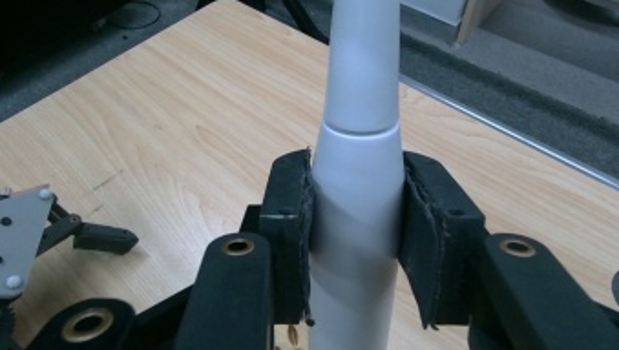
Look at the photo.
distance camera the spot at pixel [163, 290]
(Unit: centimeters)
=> 29.9 cm or so.
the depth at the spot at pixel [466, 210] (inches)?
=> It's about 3.0 in away.
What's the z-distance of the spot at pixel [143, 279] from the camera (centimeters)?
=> Roughly 30.4 cm.
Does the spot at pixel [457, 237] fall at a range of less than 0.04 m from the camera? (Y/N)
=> N
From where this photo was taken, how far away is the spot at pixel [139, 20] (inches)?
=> 60.5 in.
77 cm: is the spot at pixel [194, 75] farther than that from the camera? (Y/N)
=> N
